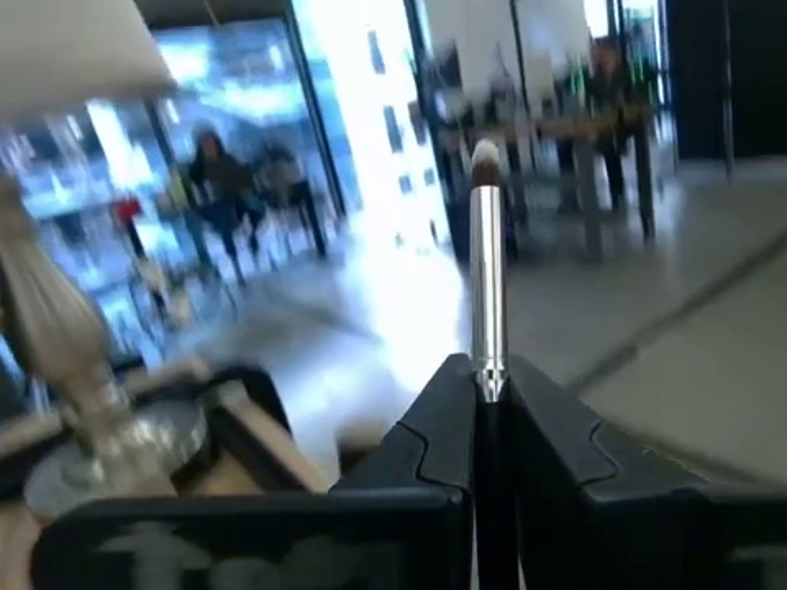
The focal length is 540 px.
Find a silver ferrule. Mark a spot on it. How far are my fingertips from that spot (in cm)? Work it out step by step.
Where the fingertips would meet: pixel (494, 381), depth ≈ 10.9 cm
Silver ferrule: pixel (487, 199), depth ≈ 10.1 cm
Ahead = object depth − fingertip depth = 10.1 − 10.9 = -0.8 cm
Right of the fingertips ≈ -0.2 cm
Down from the fingertips ≈ -3.6 cm
Straight-line distance = √(ahead² + right² + down²) = √((-0.8)² + (-0.2)² + (-3.6)²) = 3.7 cm
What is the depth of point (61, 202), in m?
3.329
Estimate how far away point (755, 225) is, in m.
3.206
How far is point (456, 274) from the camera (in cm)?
351.4
